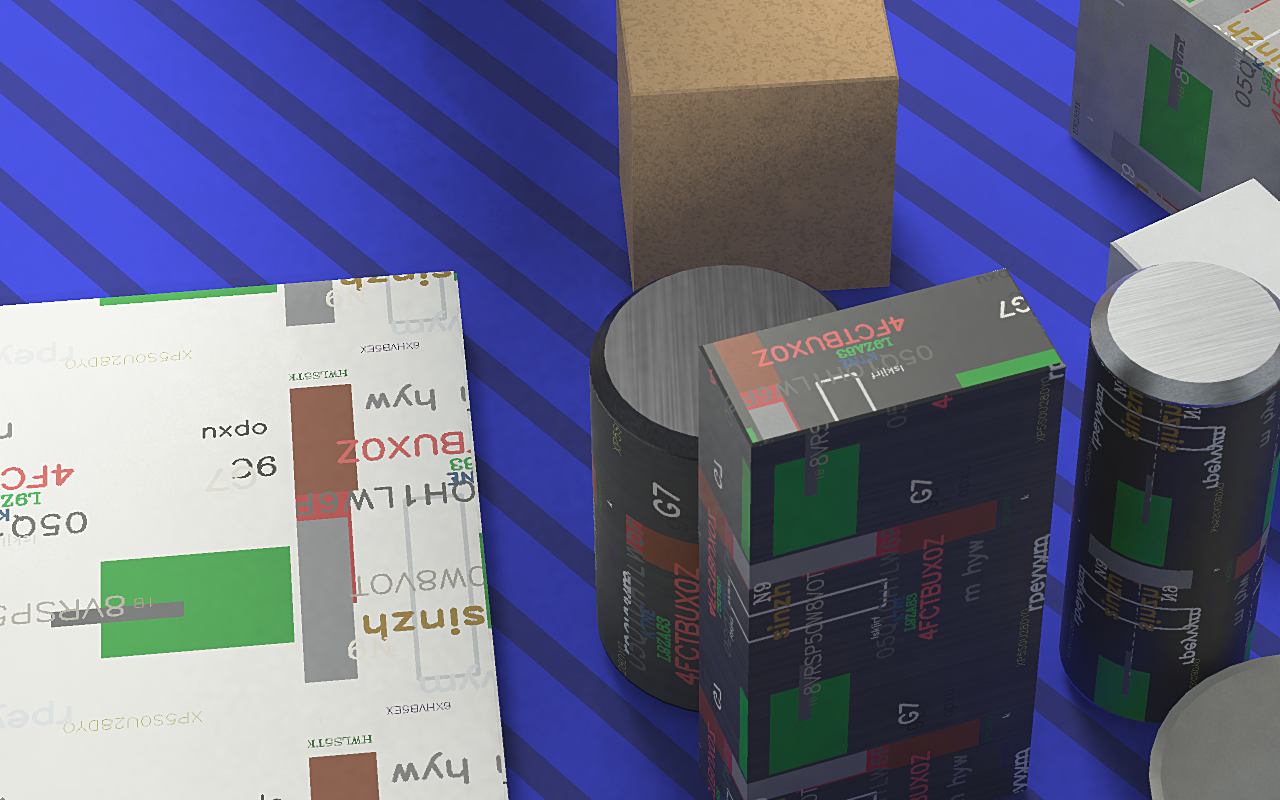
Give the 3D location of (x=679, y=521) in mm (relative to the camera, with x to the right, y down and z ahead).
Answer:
(10, 32, 1025)

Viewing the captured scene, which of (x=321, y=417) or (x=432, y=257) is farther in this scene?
(x=432, y=257)

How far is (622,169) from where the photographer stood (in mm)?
1217

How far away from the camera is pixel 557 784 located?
1.07m

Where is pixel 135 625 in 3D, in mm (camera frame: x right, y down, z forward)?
(-140, 63, 1080)

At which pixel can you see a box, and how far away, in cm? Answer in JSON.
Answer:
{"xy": [758, 137], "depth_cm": 115.5}

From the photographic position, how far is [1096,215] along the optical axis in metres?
1.23

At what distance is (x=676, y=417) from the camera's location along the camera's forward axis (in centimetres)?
101.1

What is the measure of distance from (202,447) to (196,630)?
0.07m

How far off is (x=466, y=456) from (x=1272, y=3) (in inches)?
11.04

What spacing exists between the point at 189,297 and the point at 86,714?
0.17 metres

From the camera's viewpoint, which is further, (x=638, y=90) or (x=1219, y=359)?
(x=638, y=90)

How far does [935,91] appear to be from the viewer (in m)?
1.27

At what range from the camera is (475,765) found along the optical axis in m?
1.04

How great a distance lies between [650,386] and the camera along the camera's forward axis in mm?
1019

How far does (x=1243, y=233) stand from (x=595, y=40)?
0.829 feet

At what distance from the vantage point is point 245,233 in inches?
48.22

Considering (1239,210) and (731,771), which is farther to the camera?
(1239,210)
